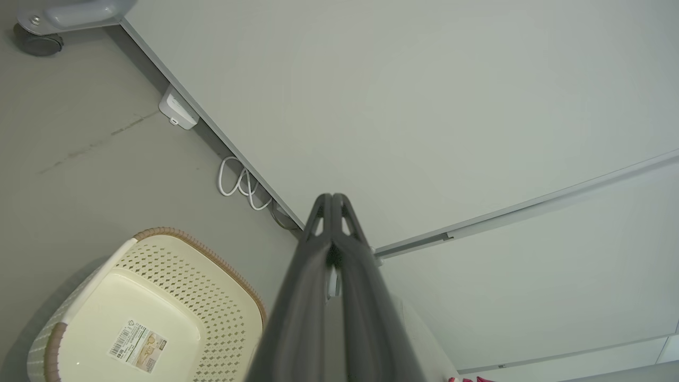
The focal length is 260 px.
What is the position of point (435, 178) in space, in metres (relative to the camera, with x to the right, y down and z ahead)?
(0.282, -0.018, 0.746)

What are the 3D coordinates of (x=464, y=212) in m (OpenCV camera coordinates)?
(0.399, 0.089, 0.814)

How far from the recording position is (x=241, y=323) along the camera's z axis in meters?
0.490

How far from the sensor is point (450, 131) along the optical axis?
2.161 feet

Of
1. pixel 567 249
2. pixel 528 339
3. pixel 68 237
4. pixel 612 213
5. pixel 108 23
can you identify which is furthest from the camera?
pixel 528 339

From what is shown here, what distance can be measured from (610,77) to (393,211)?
24.53 inches

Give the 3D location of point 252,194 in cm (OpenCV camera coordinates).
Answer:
(-27.8, 3.3, 83.8)

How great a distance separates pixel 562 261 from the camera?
2.965 ft

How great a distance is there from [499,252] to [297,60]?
90.8cm

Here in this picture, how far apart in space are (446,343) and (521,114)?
3.961 feet

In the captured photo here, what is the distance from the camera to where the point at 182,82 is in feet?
2.053

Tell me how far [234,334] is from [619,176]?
106.8 centimetres

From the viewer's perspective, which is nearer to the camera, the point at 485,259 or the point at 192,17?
the point at 192,17

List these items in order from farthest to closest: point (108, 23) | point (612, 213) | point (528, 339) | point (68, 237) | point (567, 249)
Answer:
point (528, 339), point (567, 249), point (612, 213), point (108, 23), point (68, 237)

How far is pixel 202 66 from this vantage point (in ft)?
1.969

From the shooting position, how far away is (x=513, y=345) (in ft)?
4.148

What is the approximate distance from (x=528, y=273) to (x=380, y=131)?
2.702ft

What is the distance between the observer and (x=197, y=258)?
434mm

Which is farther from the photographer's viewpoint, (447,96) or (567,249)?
(567,249)

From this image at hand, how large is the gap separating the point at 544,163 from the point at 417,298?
28.49 inches

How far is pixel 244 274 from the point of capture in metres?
0.683

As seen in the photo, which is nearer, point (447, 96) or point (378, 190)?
point (447, 96)

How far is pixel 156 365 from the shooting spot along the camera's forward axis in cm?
42.0
